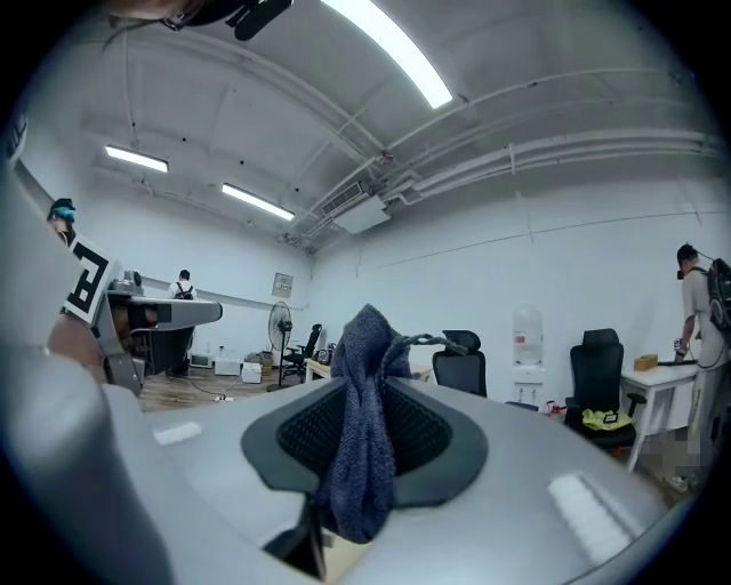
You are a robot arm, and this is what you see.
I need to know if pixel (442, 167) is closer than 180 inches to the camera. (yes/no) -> Yes.
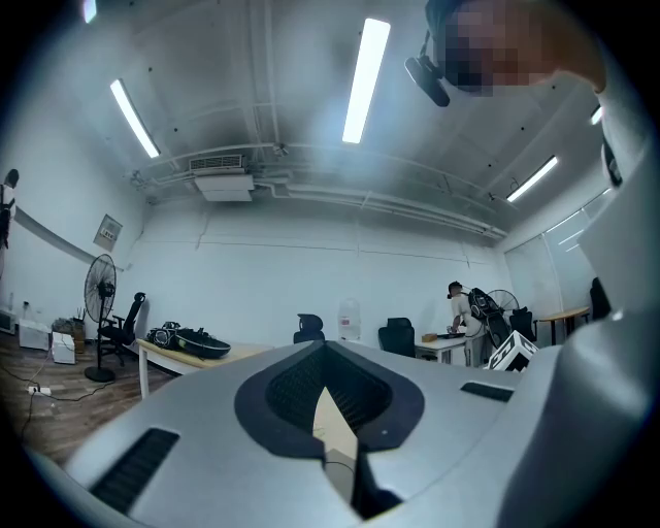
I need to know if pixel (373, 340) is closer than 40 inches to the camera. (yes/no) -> No.
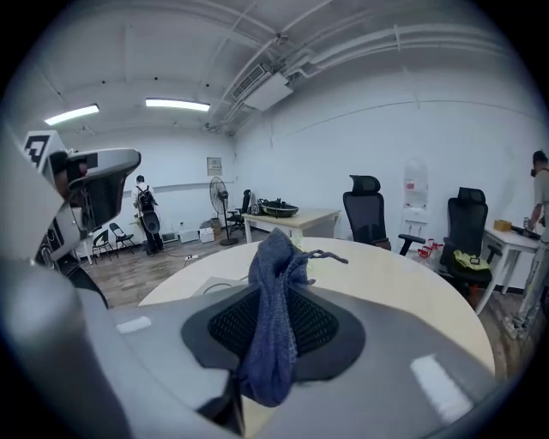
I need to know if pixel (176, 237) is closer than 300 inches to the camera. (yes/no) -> Yes.
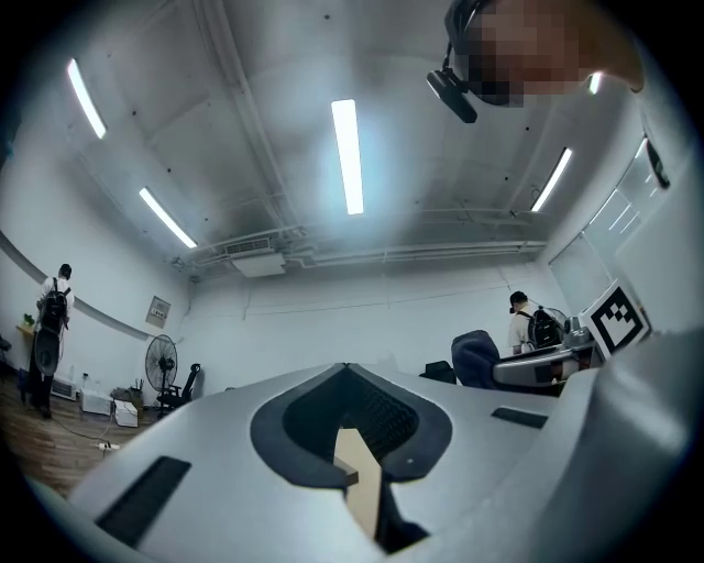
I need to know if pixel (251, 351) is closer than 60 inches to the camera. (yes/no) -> No.
